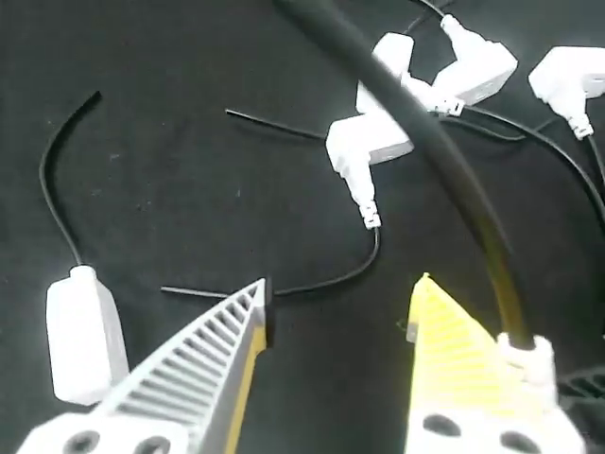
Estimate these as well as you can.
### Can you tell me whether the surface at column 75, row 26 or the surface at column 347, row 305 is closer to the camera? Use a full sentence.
Weighing the surface at column 75, row 26 against the surface at column 347, row 305 for camera distance, the nearer is the surface at column 347, row 305.

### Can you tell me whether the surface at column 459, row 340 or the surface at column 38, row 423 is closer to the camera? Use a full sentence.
Weighing the surface at column 459, row 340 against the surface at column 38, row 423 for camera distance, the nearer is the surface at column 459, row 340.

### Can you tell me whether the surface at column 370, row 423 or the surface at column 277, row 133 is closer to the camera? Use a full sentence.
Weighing the surface at column 370, row 423 against the surface at column 277, row 133 for camera distance, the nearer is the surface at column 370, row 423.

